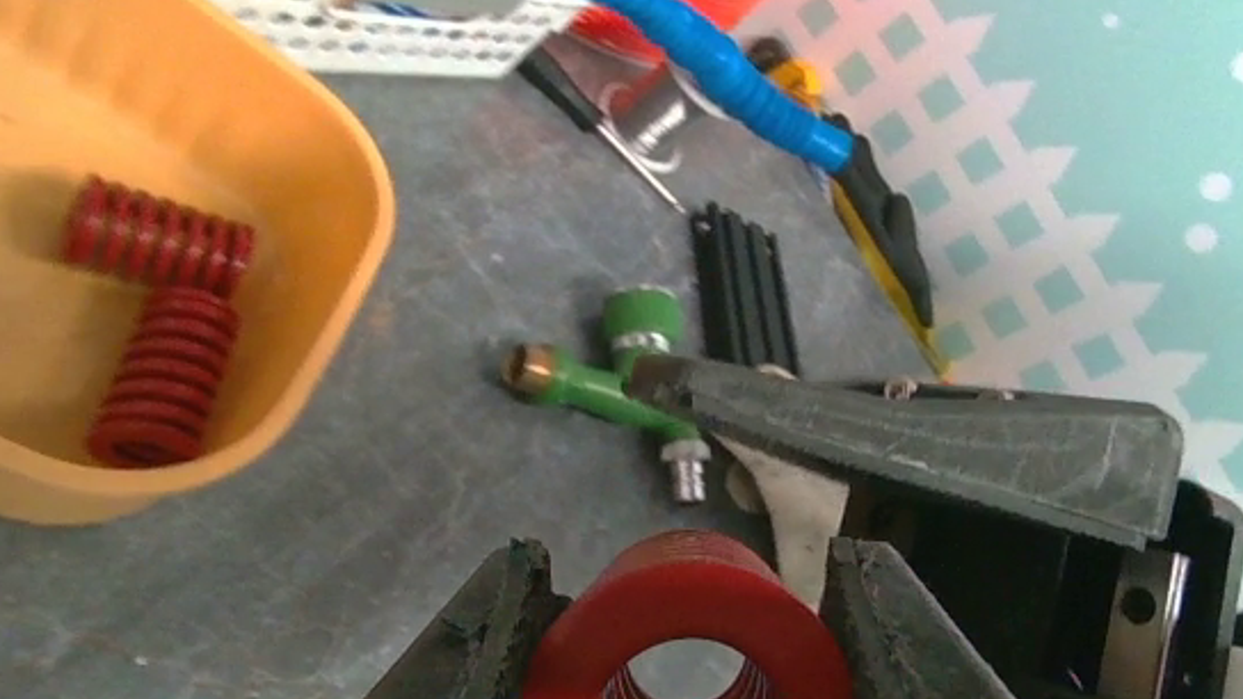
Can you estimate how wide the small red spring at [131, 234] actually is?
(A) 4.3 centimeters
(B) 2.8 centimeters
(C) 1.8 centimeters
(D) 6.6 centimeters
(B)
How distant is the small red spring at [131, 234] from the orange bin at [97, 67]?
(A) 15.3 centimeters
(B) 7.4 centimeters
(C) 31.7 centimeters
(B)
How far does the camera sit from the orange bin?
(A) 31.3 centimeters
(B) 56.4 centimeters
(A)
